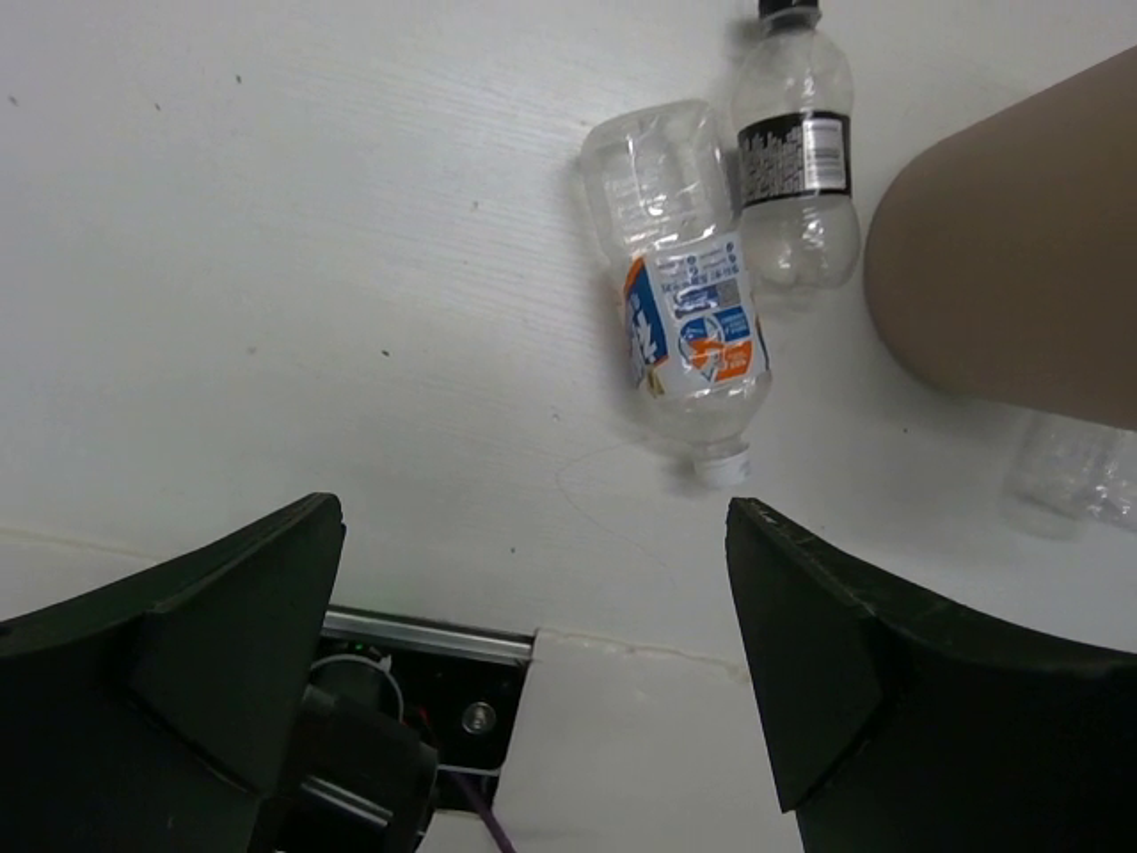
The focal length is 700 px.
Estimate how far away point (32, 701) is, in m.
0.064
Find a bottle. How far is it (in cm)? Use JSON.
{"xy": [658, 185], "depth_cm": 33.9}
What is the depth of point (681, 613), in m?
0.434
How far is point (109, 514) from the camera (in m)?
0.379
